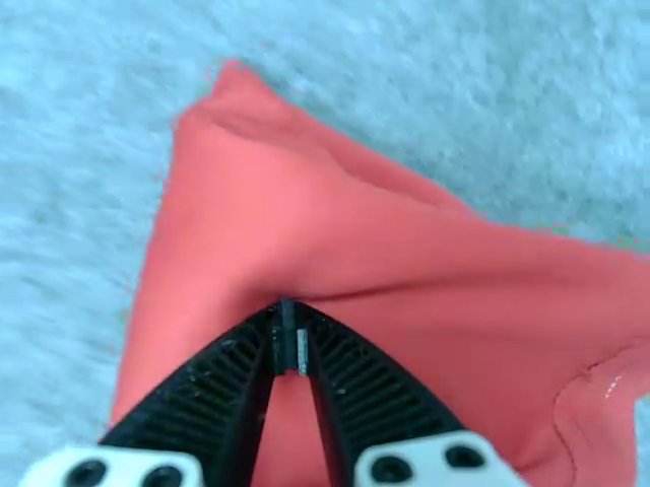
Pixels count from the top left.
**Question:** Depth of the spot at (284, 47) from the viewer?
**Answer:** 148 mm.

**Question:** distance from camera to the spot at (265, 356)?
**Answer:** 113 mm.

**Question:** Out of the spot at (496, 456) and the spot at (214, 137), which one is the farther away?
**Answer:** The spot at (214, 137).

**Question:** Q: distance between the spot at (265, 356) and the spot at (214, 137)?
**Answer:** 65 mm.

**Question:** Check: the spot at (381, 54) nearer than 100 mm to camera?
**Answer:** No.

**Question:** How far is the spot at (467, 328) from me, looking through this camera?
**Answer:** 152 mm.

